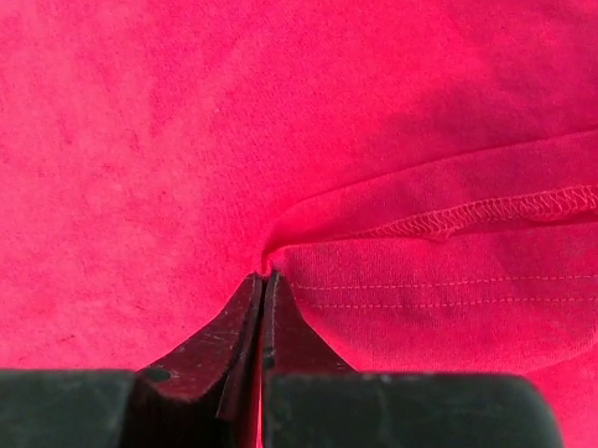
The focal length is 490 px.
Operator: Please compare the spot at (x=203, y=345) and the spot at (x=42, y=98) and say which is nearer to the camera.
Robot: The spot at (x=203, y=345) is nearer the lens.
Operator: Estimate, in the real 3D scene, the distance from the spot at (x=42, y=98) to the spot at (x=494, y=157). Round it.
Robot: roughly 14 centimetres
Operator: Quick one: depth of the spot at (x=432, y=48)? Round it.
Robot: Estimated at 14 centimetres.
